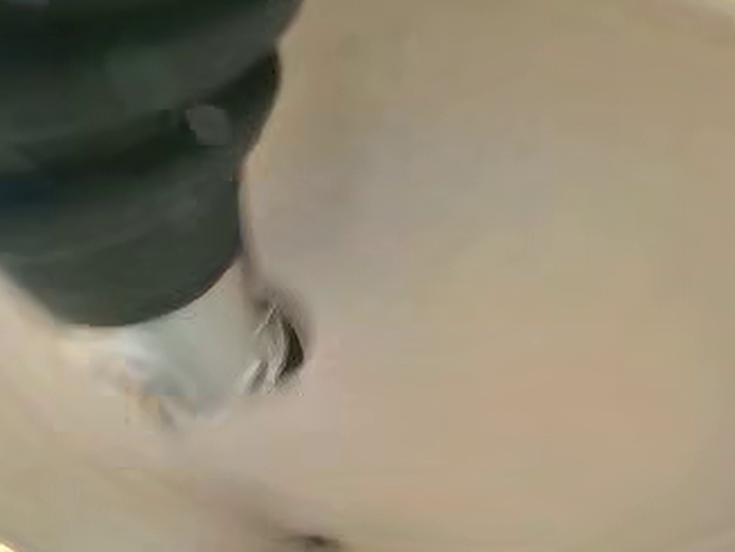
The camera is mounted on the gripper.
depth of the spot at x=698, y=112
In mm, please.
86
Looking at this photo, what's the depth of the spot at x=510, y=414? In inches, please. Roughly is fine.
6
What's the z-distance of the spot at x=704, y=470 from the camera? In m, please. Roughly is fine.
0.15
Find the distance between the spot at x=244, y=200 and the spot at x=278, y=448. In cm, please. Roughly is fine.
10
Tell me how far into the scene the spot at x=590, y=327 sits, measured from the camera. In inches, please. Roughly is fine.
5
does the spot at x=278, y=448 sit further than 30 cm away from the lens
No.
